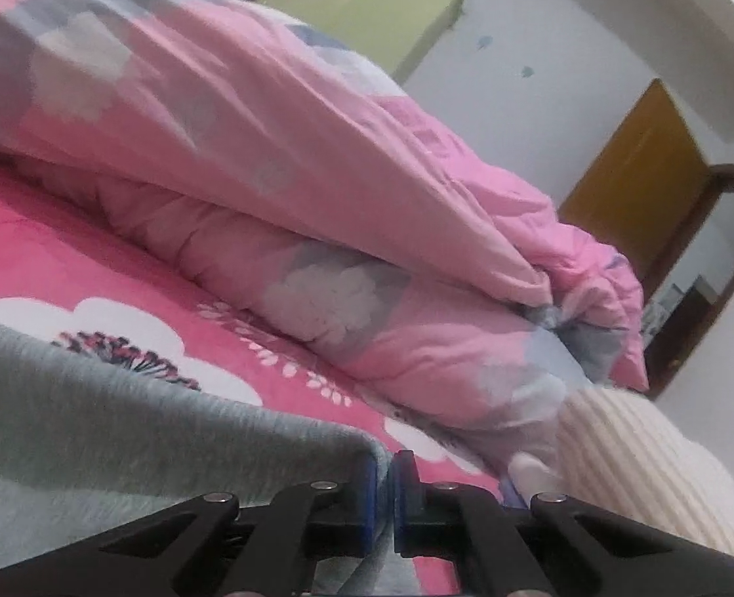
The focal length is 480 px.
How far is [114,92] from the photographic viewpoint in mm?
420

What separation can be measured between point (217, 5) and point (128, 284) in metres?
0.327

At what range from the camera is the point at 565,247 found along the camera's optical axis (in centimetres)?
71.3

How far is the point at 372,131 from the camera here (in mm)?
472

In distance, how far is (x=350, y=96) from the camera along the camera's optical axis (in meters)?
0.467

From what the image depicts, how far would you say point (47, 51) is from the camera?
392 millimetres

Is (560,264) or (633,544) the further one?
(560,264)

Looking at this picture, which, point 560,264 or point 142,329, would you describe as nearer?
point 142,329

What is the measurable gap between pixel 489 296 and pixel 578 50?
89.07 inches

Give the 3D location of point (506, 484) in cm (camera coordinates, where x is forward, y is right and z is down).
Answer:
(39.4, 12.2, 16.1)

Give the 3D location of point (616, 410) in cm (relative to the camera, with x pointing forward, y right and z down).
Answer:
(30.9, 17.6, 7.6)

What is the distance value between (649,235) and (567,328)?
190.2 centimetres

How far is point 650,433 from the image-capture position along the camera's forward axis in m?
0.275

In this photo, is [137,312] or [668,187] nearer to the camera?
[137,312]

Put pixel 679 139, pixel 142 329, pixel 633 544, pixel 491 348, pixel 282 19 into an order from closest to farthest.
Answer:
pixel 633 544
pixel 142 329
pixel 282 19
pixel 491 348
pixel 679 139

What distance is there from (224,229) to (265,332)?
0.131 metres

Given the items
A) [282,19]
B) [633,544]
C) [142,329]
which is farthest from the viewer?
[282,19]

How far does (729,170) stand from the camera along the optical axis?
2.090 metres

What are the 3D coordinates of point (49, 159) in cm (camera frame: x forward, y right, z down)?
(47.0, -36.9, -17.0)

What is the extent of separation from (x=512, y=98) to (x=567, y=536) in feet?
8.474

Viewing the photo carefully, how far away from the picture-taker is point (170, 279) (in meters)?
0.556

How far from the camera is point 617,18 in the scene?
6.950 feet

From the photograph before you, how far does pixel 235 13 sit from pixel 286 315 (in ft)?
1.173
